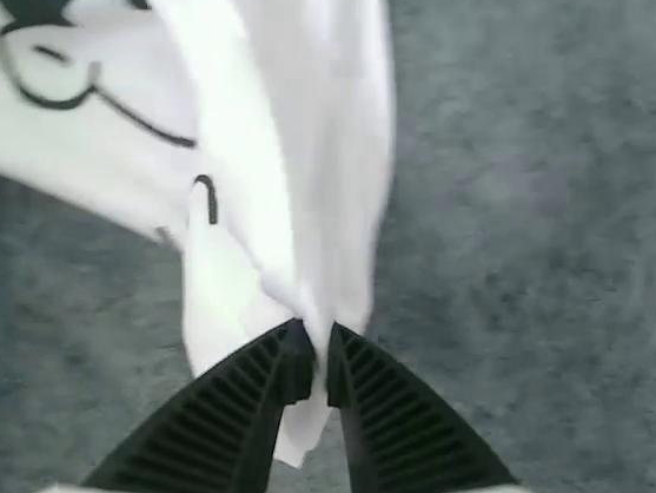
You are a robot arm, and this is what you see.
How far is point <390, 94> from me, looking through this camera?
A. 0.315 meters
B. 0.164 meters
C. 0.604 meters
B
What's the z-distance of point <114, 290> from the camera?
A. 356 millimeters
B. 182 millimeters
B
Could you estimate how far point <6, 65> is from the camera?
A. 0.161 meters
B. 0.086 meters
A
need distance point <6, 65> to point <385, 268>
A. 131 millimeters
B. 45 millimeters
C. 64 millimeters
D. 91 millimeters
A
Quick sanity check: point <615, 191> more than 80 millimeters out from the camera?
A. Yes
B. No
A
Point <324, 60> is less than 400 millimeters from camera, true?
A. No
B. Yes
B
